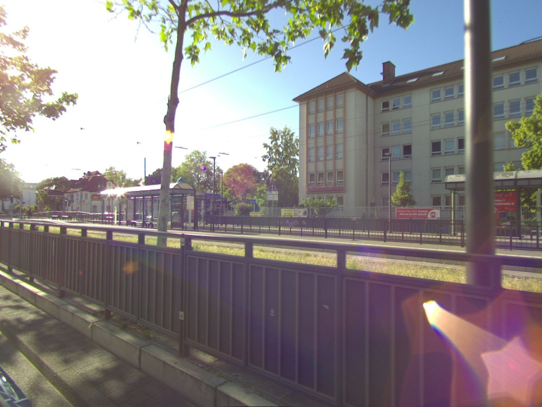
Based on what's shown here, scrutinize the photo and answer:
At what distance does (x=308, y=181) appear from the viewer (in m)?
47.4

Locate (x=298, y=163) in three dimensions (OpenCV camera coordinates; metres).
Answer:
(3.89, -5.52, 48.27)

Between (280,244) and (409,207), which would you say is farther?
(409,207)

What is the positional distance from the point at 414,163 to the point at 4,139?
4259cm

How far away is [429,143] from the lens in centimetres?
4245

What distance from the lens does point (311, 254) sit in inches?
461

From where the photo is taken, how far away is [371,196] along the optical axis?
46449 mm

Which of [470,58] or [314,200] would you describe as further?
[314,200]

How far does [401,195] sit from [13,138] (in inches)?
1374

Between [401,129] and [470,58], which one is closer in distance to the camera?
[470,58]

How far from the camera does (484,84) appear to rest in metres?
1.50

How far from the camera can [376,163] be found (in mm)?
46784

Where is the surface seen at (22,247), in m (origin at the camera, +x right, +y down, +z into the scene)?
(-4.32, 0.75, 5.76)

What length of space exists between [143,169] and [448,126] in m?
52.7

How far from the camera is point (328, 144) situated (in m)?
45.1

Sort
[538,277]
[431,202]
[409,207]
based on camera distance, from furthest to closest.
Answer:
[431,202] → [409,207] → [538,277]

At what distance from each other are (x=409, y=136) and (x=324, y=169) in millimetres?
11425

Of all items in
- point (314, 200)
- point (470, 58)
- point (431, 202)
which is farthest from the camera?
point (314, 200)

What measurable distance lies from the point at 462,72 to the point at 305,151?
46.3 metres

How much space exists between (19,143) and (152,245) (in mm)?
6052

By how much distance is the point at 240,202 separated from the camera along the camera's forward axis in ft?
190

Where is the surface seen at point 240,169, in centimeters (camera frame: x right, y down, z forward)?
(-510, -541, 5542)

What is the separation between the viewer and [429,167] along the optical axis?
42.4m
